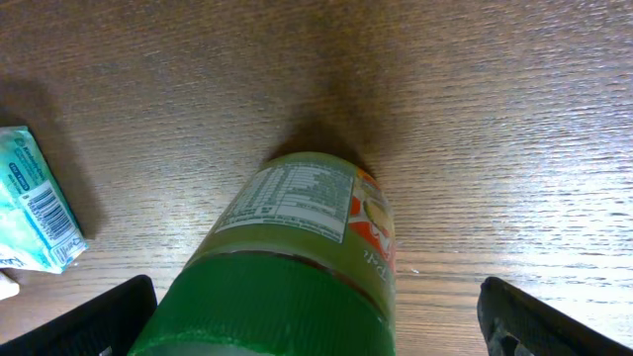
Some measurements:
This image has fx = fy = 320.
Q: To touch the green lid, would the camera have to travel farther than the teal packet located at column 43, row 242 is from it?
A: No.
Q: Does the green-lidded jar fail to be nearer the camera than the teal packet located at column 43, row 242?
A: No.
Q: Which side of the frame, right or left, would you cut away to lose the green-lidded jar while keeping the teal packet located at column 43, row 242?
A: Right.
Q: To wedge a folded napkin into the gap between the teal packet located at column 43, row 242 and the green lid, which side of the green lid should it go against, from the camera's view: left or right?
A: Left.
